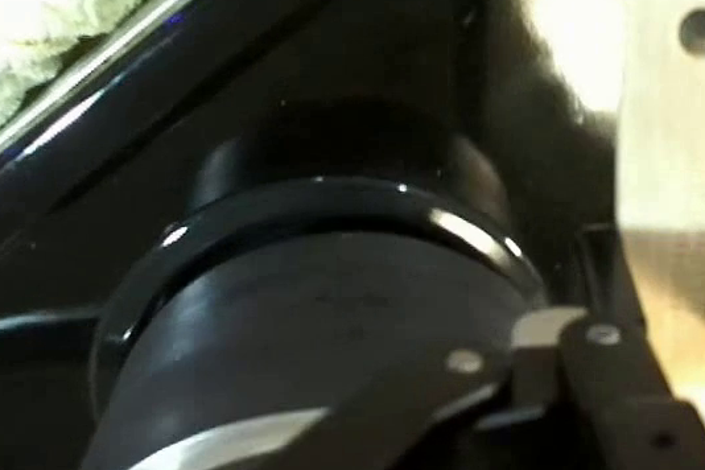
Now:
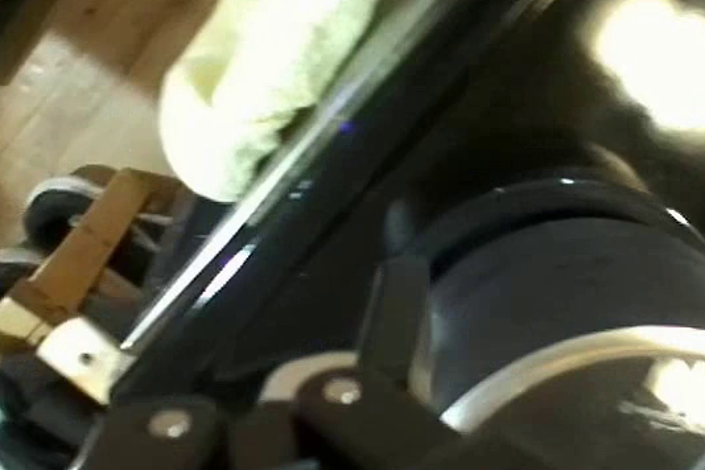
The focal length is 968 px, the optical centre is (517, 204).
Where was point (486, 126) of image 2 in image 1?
[295, 102]
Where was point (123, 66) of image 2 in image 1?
out of view
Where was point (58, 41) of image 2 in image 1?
out of view
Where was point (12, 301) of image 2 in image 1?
out of view
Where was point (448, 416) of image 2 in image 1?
out of view
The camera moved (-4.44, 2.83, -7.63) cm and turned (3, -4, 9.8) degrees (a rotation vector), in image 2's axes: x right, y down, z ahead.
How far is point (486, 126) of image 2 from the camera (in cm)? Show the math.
Match in image 1: (295, 102)
Lens distortion: small
Without the rotation = (295, 102) rotated by (-3, 4, -9.8) degrees = (356, 187)
Shift in x = 356 - 486 = -130 px
Pixels from centre = 356 - 517 = -161 px
Depth = (focal length * move right - pixels from centre * move ahead) / shift = (968 * (-4.44) - (-161) * (-7.63)) / (-130) = (-4297.92 - 1228.43) / (-130) = -5526.35 / (-130) = 42.5 cm
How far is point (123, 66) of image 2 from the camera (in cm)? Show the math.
Match in image 1: out of view, so can't triangulate
Depth by eye ≈ 128.9 cm
